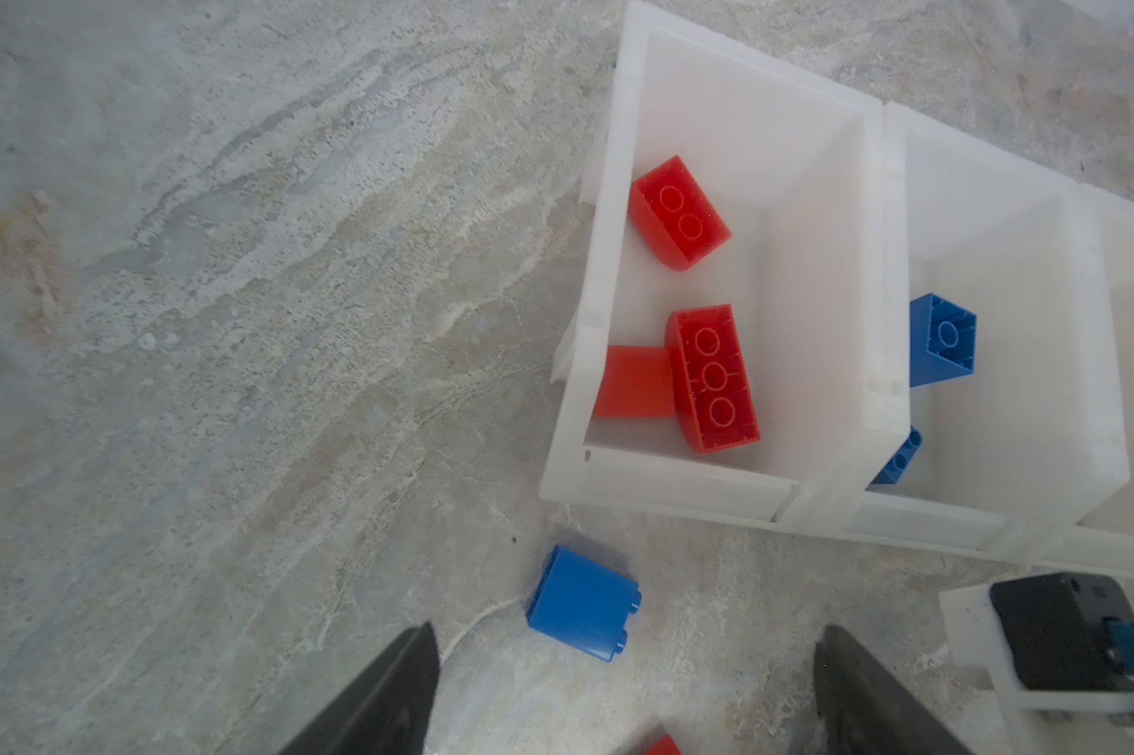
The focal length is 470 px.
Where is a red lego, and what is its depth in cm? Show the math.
Position in the image: (675, 217)
Opposite edges: (645, 174), (702, 258)
Apparent size = √((702 − 645)² + (258 − 174)²) = 102 px
Real size ≈ 4.8 cm
Depth = focal length × real size ÷ apparent size = 470 × 4.8 ÷ 102 = 22.1 cm
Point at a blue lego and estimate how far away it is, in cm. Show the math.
Position in the image: (586, 600)
Opposite edges: (539, 583), (625, 622)
Apparent size = √((625 − 539)² + (622 − 583)²) = 94 px
Real size ≈ 3.9 cm
Depth = focal length × real size ÷ apparent size = 470 × 3.9 ÷ 94 = 19.5 cm
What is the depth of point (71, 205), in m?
0.185
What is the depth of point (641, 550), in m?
0.221
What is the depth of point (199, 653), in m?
0.170
